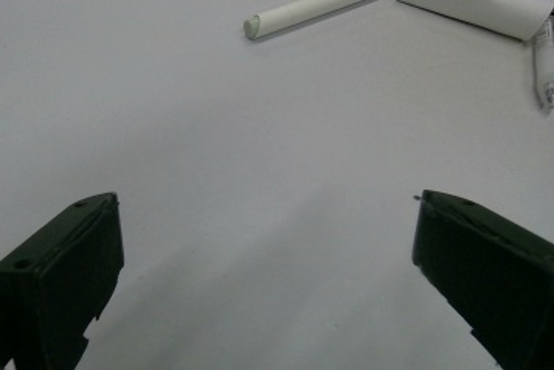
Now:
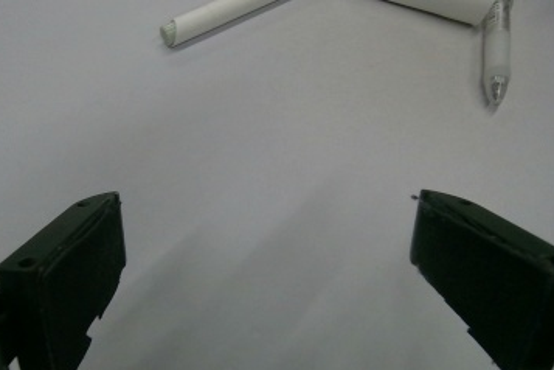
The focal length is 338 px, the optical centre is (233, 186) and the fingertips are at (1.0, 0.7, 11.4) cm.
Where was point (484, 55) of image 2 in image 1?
[536, 65]
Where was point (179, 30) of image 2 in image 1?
[262, 24]
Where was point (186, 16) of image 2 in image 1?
[269, 13]
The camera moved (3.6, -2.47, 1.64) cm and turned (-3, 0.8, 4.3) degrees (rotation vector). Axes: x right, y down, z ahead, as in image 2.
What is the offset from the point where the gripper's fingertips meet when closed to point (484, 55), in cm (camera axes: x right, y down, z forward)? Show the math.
Match in image 1: (536, 65)
Lens distortion: small
Corrected for the turn = (536, 65) rotated by (3, -0.8, -4.3) degrees = (524, 24)
Shift in x = 524 − 484 = 40 px
Pixels from centre = 524 − 233 = 291 px
Depth = (focal length × move right − pixels from centre × move ahead) ÷ shift = (338 × 3.6 − 291 × 1.64) ÷ 40 = (1216.8 − 477.24) ÷ 40 = 739.56 ÷ 40 = 18.5 cm
Right of the camera ≈ 13.9 cm
Down from the camera ≈ -7.3 cm
Offset = (right, down, depth) − fingertips = (13.9, -7.3, 18.5) − (1.0, 0.7, 11.4) = (12.9, -8.0, 7.1) cm
Between the fingers? no
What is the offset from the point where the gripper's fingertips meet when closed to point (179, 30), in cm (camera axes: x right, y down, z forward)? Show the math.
Match in image 1: (262, 24)
Lens distortion: small
Corrected for the turn = (262, 24) rotated by (3, -0.8, -4.3) degrees = (245, 0)
Shift in x = 245 − 179 = 66 px
Pixels from centre = 245 − 233 = 12 px
Depth = (focal length × move right − pixels from centre × move ahead) ÷ shift = (338 × 3.6 − 12 × 1.64) ÷ 66 = (1216.8 − 19.68) ÷ 66 = 1197.12 ÷ 66 = 18.1 cm
Right of the camera = (x − centre x) × depth ÷ focal length = (179 − 233) × 18.1 ÷ 338 = -2.9 cm
Down from the camera = (y − centre y) × depth ÷ focal length = (30 − 186) × 18.1 ÷ 338 = -8.4 cm
Offset = (right, down, depth) − fingertips = (-2.9, -8.4, 18.1) − (1.0, 0.7, 11.4) = (-3.9, -9.1, 6.7) cm
Between the fingers? no
